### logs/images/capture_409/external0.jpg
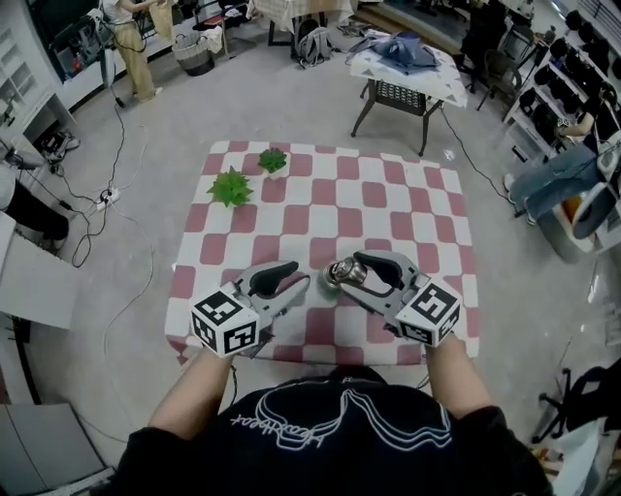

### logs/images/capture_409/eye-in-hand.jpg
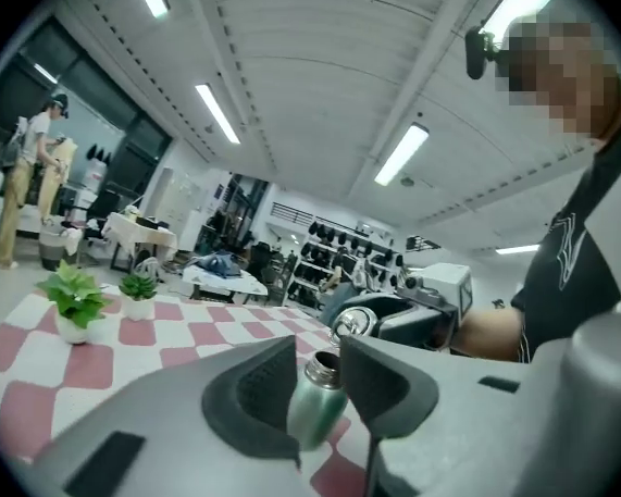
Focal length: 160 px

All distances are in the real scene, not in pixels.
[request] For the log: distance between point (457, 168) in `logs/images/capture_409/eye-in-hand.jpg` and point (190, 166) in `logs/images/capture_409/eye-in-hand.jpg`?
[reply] Roughly 5.17 meters.
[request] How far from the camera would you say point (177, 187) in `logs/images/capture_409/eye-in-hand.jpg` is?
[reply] Roughly 2.74 meters.
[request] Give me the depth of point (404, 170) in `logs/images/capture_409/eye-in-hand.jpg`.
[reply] Roughly 2.26 meters.
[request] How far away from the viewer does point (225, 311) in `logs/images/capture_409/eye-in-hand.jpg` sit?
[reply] Roughly 0.42 meters.
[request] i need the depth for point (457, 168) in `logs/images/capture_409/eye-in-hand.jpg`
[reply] Roughly 1.66 meters.
